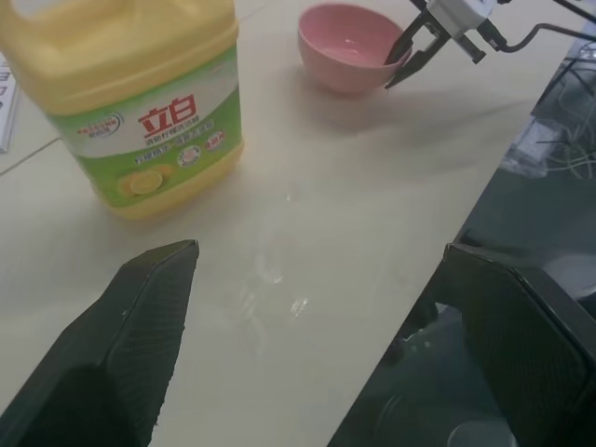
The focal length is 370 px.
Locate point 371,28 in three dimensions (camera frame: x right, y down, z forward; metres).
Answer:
(0.089, -0.237, 0.439)

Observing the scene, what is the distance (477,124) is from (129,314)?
451 mm

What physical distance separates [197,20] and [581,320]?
0.239m

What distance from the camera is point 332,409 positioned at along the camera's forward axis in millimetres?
266

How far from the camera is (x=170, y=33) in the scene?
8.49 inches

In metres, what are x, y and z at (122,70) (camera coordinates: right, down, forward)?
(-0.100, -0.089, 0.209)

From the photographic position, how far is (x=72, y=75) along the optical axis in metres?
0.202

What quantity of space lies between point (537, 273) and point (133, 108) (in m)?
0.238

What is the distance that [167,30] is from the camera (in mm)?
214

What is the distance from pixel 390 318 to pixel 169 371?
261mm

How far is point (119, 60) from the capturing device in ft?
0.676

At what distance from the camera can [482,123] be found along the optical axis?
42.4 cm

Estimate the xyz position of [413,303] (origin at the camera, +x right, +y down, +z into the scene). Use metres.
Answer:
(0.100, 0.068, 0.318)

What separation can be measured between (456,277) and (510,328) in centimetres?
2.3

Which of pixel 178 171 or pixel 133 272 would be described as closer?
pixel 133 272

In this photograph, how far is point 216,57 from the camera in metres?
0.242

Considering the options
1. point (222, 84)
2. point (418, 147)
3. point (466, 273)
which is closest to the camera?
point (466, 273)

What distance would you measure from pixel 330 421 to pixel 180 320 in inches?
8.65

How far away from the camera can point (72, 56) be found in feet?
0.665

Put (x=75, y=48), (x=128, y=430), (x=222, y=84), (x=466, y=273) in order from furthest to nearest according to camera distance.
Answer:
(x=222, y=84)
(x=75, y=48)
(x=466, y=273)
(x=128, y=430)

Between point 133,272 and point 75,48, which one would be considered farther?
point 75,48

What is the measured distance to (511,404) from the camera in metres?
0.070

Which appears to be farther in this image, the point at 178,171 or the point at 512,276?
the point at 178,171
